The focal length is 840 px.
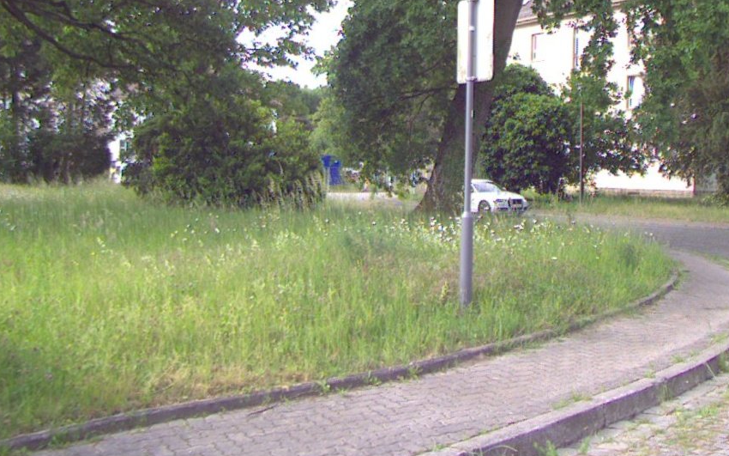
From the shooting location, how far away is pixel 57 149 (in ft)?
135

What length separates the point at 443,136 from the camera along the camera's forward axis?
21910 millimetres

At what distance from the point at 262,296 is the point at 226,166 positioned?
19.4 meters

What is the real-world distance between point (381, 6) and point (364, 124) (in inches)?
230

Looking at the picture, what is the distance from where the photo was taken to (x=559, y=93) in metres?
43.1

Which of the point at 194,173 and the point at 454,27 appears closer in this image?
the point at 454,27

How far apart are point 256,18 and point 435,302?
114 ft

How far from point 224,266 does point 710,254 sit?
11353 mm

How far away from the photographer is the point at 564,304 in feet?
26.8

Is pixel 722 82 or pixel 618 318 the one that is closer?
pixel 618 318

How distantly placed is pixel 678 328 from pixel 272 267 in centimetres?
388

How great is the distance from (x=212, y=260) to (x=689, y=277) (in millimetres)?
7570

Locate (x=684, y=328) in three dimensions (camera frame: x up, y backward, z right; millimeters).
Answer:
(-908, -8109, 3031)

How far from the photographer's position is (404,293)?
759cm

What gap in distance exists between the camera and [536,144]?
39.7 meters

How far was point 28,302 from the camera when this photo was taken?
21.6ft

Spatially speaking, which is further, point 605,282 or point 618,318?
point 605,282

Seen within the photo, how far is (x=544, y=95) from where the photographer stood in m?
39.5

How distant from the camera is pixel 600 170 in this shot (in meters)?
52.6

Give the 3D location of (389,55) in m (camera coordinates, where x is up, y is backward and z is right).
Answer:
(3.62, -18.19, 0.54)

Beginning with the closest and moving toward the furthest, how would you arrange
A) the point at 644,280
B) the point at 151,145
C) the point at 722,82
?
the point at 644,280 < the point at 151,145 < the point at 722,82

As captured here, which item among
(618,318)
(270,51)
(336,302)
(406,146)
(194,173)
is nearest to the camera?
(336,302)

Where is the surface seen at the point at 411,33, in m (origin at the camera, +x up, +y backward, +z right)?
(4.02, -17.96, 1.00)
